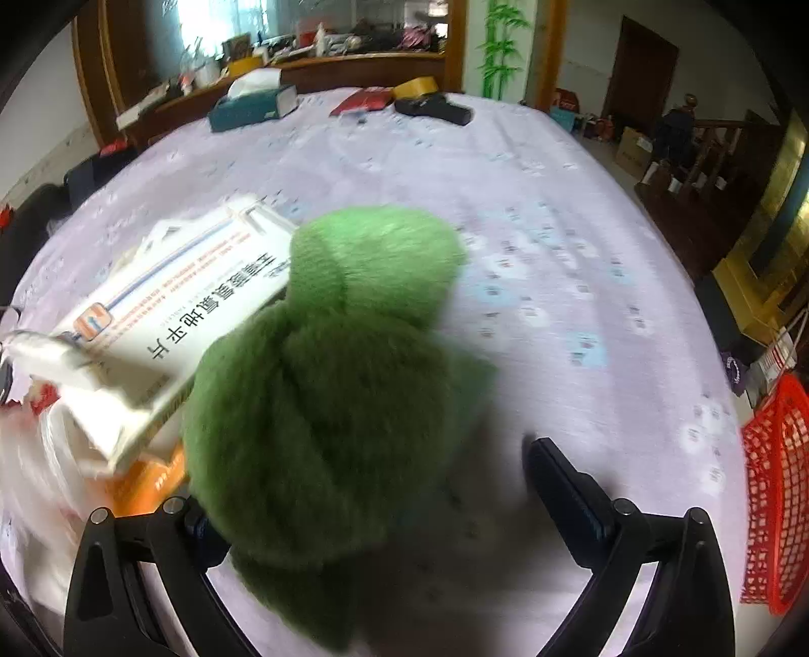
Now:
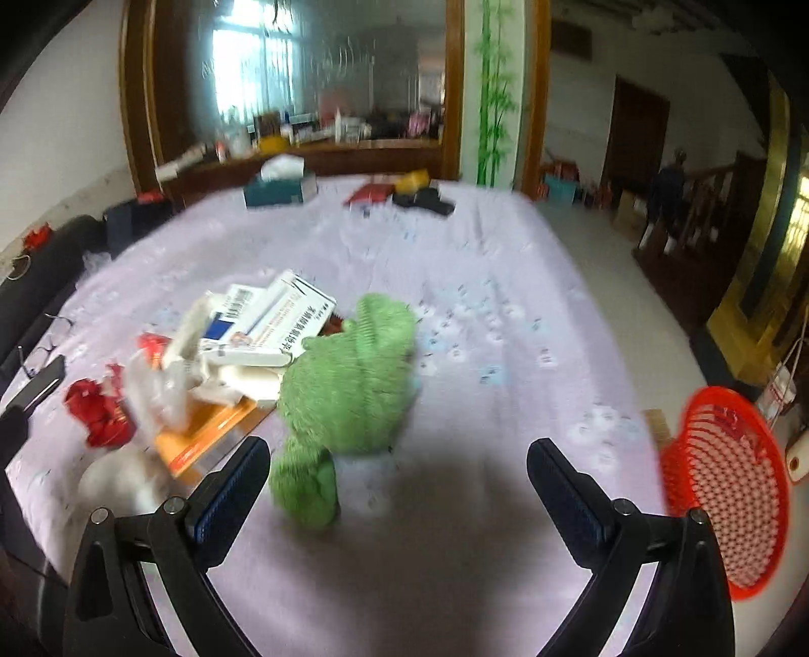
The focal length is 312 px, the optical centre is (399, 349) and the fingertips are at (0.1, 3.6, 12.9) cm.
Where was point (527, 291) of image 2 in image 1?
[592, 221]
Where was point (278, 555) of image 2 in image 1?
out of view
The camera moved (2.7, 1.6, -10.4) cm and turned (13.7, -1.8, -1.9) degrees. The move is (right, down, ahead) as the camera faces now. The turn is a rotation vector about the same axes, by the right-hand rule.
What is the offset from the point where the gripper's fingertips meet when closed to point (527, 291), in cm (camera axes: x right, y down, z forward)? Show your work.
In image 1: (592, 221)
Lens distortion: too large to triangulate
Depth by eye ≈ 32.3 cm
Right of the camera ≈ 14.3 cm
Down from the camera ≈ -6.5 cm
Offset = (right, down, depth) - fingertips = (14.3, -6.5, 32.3) - (0.1, 3.6, 12.9) = (14.2, -10.1, 19.4) cm
Between the fingers? no
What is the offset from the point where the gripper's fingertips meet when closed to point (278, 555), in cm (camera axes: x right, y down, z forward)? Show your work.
In image 1: out of view, so can't triangulate
Depth by eye ≈ 13.5 cm
Right of the camera ≈ -6.6 cm
Down from the camera ≈ 11.4 cm
Offset = (right, down, depth) - fingertips = (-6.6, 11.4, 13.5) - (0.1, 3.6, 12.9) = (-6.7, 7.8, 0.6) cm
Between the fingers? no
